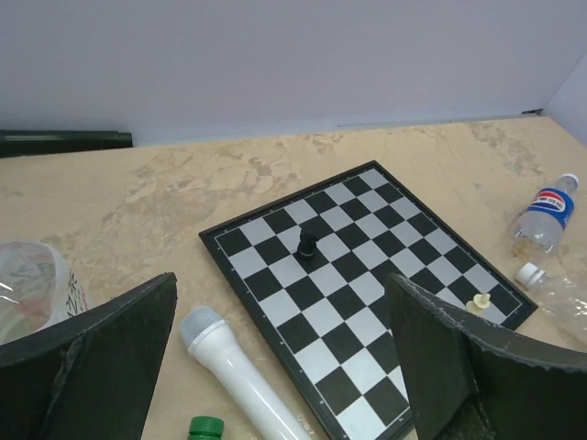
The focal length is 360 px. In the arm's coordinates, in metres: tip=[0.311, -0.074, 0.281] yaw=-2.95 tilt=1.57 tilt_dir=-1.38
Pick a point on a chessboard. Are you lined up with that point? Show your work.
Chessboard: pixel (318, 309)
Where the gripper would land, going straight down: (257, 420)
Error right in the image ≈ 0.062 m
Error up in the image ≈ 0.117 m
Image right, in the arm's axes = (cos(yaw), sin(yaw)) = (cos(-2.95), sin(-2.95)) = (-0.982, -0.190)
Image up, in the arm's axes = (-sin(yaw), cos(yaw)) = (0.190, -0.982)
Move = error right * image right + error up * image up = 0.062 * (-0.982, -0.190) + 0.117 * (0.190, -0.982) = (-0.039, -0.127) m
Goal = tip + move = (0.311, -0.074) + (-0.039, -0.127) = (0.272, -0.201) m
Length of the move = sqrt((-0.039)^2 + (-0.127)^2) = 0.133 m
Lined up (within 0.02 m)? 0.133 >= 0.02, so no
